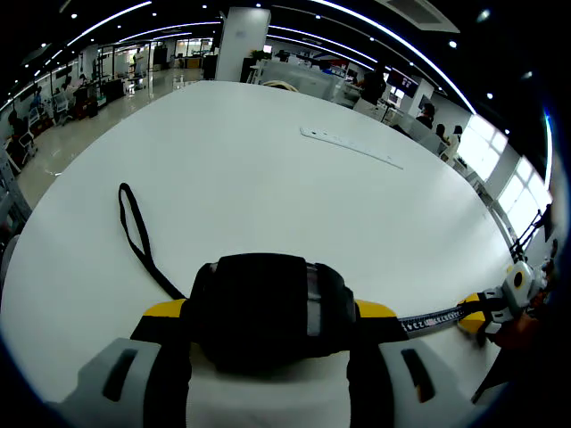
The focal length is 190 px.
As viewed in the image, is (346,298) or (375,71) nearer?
(346,298)

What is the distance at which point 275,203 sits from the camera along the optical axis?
0.211 m

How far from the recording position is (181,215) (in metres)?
0.171

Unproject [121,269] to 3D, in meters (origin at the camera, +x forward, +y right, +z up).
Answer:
(0.118, -0.137, -0.045)

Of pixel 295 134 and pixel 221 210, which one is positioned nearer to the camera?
pixel 221 210

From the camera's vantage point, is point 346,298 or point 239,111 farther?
point 239,111

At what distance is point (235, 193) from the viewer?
8.16 inches

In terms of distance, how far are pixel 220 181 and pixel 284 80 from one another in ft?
3.349

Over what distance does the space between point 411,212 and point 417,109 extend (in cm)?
409.1

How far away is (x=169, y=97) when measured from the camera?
0.439 metres

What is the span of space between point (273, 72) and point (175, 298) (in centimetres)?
119.9

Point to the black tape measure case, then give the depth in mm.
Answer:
(268, 308), 64 mm

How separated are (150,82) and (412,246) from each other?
182.21 inches

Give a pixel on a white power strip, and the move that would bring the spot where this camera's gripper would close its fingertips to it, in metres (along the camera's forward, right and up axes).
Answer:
(350, 145), offset (0.283, 0.167, 0.231)

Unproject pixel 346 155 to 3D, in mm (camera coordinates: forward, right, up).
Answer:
(355, 142, 130)

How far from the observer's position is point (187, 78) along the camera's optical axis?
324.7 centimetres

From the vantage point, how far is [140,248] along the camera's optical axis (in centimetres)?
13.7

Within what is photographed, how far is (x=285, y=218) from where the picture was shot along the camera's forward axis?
200mm

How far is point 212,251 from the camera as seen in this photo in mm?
155
